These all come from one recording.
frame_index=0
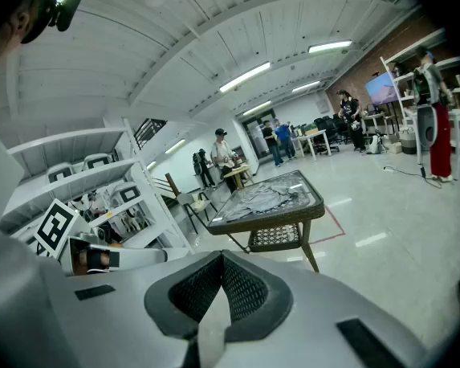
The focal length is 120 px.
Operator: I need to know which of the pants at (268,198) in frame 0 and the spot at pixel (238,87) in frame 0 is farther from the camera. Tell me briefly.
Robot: It's the spot at pixel (238,87) in frame 0.
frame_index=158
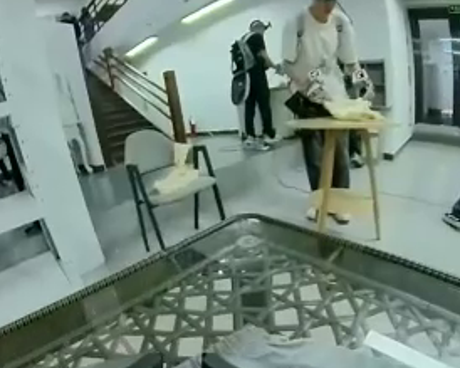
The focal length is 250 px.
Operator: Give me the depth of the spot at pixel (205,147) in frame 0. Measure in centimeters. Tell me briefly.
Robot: 491 cm, roughly.
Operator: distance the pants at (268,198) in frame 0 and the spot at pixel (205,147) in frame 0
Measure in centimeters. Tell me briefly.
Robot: Looks like 469 cm.
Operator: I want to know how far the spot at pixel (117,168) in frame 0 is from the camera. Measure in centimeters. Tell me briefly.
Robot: 101 cm, roughly.
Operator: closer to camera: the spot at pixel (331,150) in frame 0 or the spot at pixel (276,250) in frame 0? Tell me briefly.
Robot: Pretty sure it's the spot at pixel (276,250) in frame 0.
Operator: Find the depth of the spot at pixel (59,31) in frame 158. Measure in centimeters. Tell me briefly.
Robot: Maybe 270 cm.
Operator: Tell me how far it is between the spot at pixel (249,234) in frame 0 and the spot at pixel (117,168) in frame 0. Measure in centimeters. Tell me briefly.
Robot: It's about 177 cm.
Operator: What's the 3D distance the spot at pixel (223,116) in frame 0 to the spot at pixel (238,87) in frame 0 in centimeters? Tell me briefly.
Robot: About 191 cm apart.
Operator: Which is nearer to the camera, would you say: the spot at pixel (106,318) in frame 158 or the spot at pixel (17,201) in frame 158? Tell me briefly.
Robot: Closer: the spot at pixel (106,318) in frame 158
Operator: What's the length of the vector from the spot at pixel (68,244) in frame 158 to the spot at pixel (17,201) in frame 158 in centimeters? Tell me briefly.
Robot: It's about 45 cm.
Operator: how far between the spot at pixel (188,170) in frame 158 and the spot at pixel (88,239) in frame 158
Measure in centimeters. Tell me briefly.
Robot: Looks like 79 cm.
